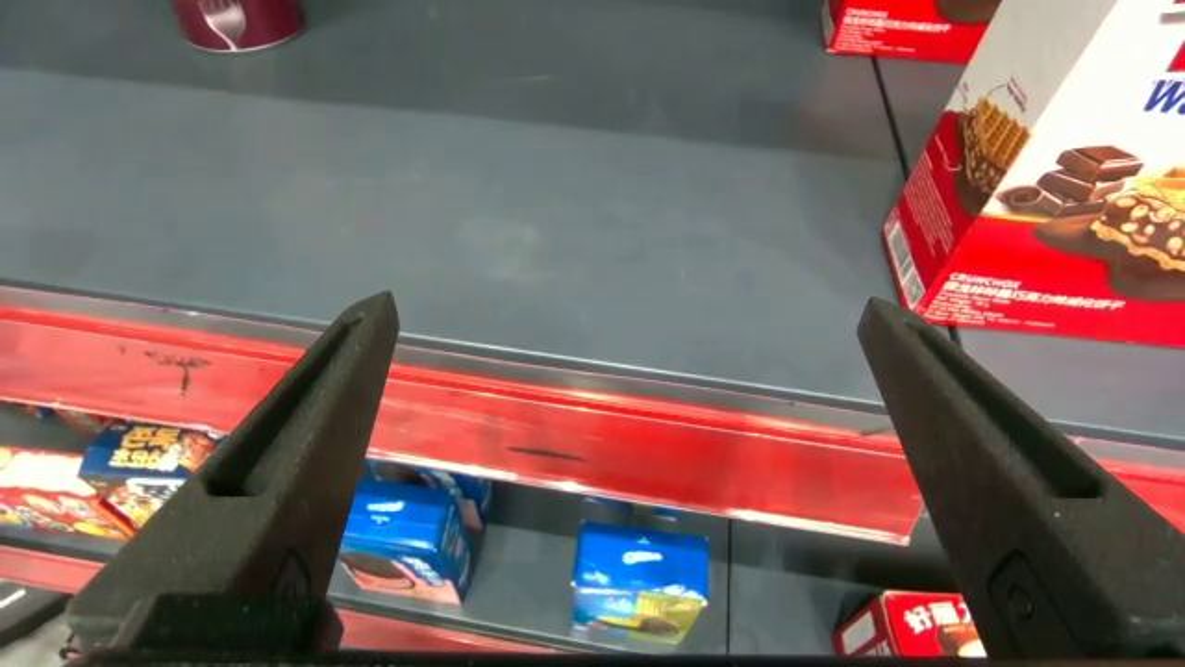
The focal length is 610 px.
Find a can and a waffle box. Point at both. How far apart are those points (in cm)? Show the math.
Can: at (236, 30), depth ≈ 30.9 cm
Waffle box: at (643, 567), depth ≈ 41.9 cm
Offset in the image plane ≈ 38.6 cm
Depth offset = 41.9 - 30.9 = 11.0 cm
Total distance = √(offset in the image plane² + depth offset²) = √(38.6² + 11.0²) = 40.1 cm
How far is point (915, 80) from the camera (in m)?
0.310
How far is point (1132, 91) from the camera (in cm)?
13.8
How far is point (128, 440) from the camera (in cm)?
45.9
